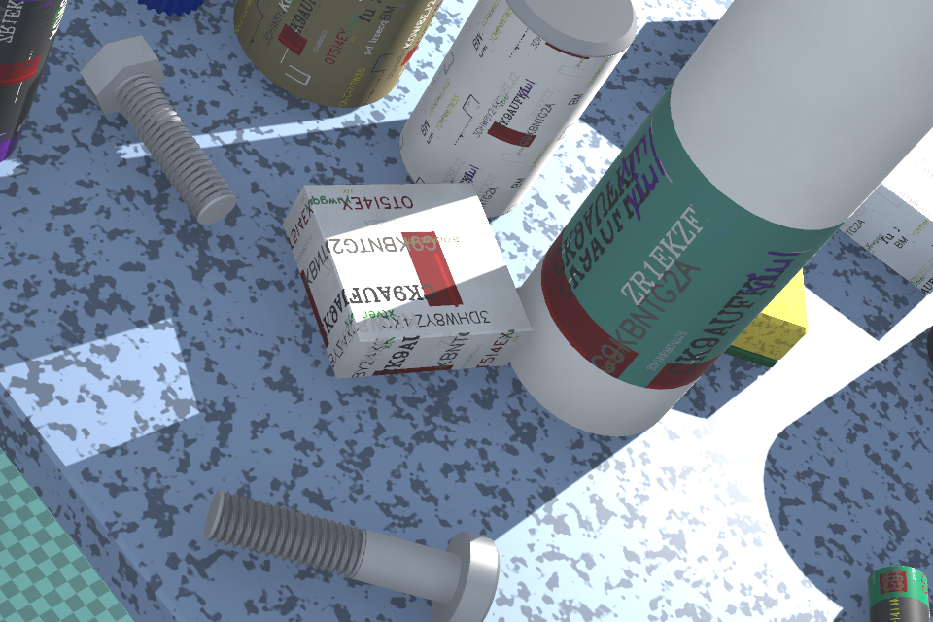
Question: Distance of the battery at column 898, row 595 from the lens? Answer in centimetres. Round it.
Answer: 76

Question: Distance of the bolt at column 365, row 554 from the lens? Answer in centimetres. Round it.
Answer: 66

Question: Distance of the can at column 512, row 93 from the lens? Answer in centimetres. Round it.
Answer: 76

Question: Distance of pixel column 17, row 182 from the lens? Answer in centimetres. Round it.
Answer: 73

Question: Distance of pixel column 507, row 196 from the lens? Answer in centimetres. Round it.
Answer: 81

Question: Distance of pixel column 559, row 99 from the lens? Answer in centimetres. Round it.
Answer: 76

